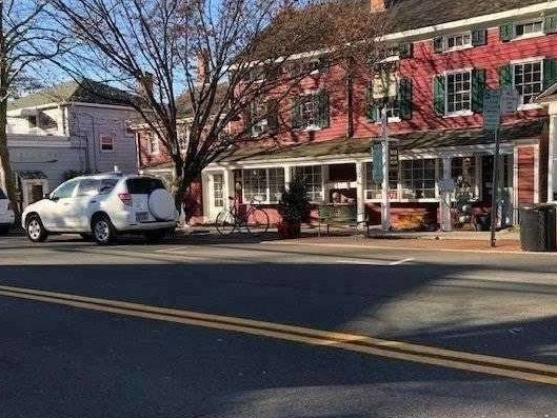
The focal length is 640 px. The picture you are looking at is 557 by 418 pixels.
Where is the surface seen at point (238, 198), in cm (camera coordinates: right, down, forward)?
(-159, -42, 2527)

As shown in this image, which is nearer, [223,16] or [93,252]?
[93,252]

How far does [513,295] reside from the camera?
7.72 metres

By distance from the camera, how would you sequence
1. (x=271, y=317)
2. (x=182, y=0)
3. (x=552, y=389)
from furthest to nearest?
(x=182, y=0) > (x=271, y=317) > (x=552, y=389)

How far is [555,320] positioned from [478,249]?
6.84 m

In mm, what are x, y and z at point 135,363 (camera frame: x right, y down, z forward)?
(-1210, 1308, 5369)

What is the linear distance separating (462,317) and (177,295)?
12.2ft

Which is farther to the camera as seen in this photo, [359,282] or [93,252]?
[93,252]

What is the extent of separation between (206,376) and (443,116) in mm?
17434

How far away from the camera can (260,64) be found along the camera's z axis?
1866 centimetres

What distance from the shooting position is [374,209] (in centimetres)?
2159

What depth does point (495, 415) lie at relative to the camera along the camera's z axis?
4.01 meters

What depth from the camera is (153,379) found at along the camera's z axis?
4.95 m

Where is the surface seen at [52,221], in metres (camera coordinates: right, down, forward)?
(-6.03, 0.34, 16.98)

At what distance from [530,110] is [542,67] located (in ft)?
4.09

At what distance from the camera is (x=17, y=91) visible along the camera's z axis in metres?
25.0

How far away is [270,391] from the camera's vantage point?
15.1ft

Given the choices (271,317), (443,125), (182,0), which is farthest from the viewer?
(443,125)

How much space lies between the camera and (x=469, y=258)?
38.1ft

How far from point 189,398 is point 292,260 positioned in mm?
7435

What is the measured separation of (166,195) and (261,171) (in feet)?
29.2

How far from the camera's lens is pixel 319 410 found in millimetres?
4204
